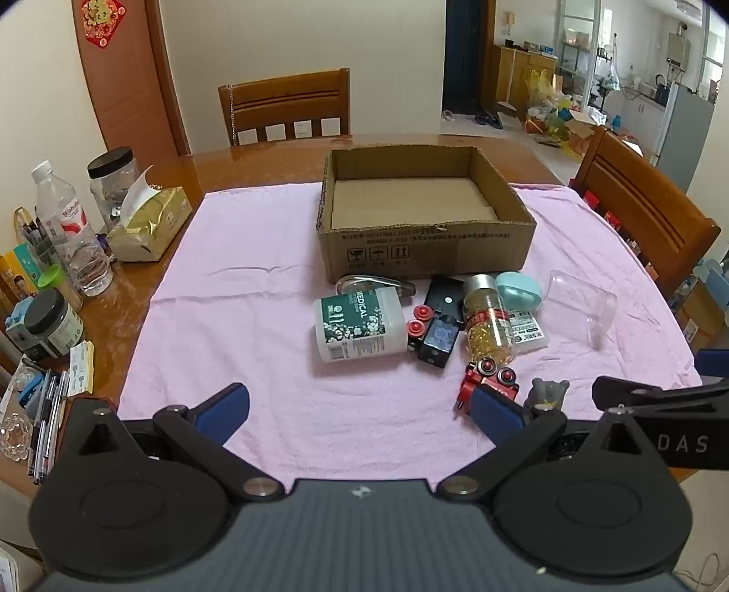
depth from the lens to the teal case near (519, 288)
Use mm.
It's 341 millimeters away.
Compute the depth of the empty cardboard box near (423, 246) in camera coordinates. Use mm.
Approximately 362 millimeters.
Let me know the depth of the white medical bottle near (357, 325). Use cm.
It's 30.5 centimeters away.
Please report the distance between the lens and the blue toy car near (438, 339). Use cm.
30.8 centimeters, roughly.
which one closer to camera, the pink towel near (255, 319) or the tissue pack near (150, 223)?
The pink towel, I think.
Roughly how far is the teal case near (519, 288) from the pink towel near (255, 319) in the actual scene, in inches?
I'd say 11.5 inches.
